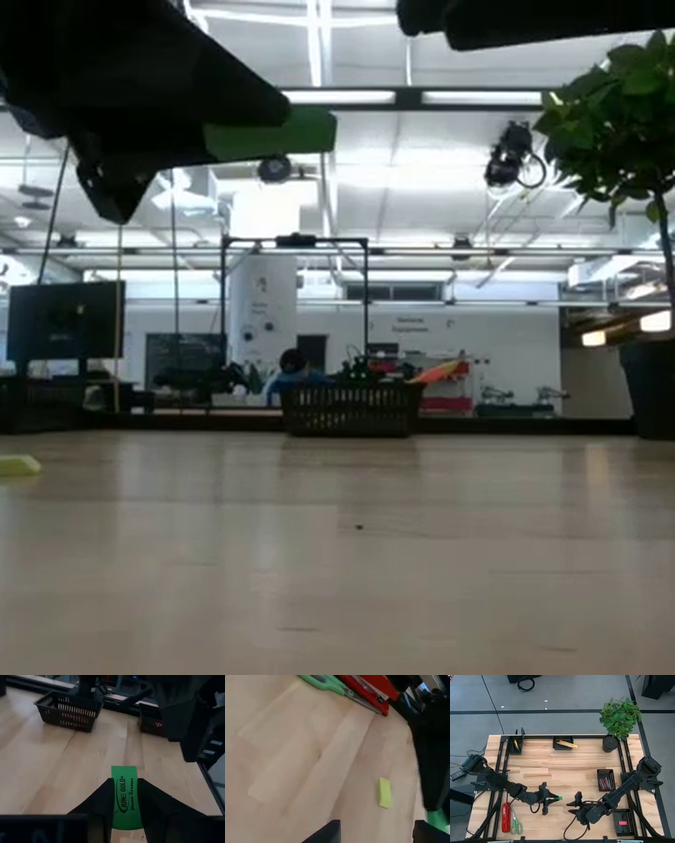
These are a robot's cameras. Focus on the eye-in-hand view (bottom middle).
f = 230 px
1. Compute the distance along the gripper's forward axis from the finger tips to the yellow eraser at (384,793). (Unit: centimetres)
24.1 centimetres in the pointing direction.
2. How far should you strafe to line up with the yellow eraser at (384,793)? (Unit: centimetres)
Roughly 3.1 centimetres right for the yellow eraser at (384,793).
